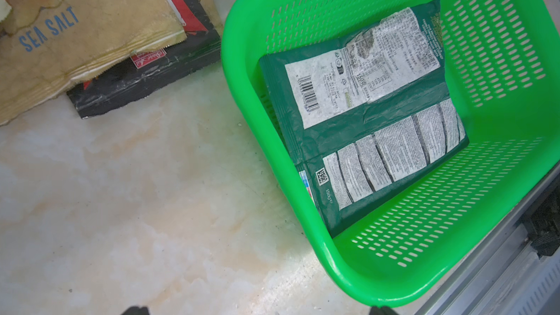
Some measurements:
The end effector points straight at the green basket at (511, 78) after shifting 12.7 inches to the right and 2.3 inches up.
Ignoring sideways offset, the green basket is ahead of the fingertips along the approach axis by 10.0 inches.
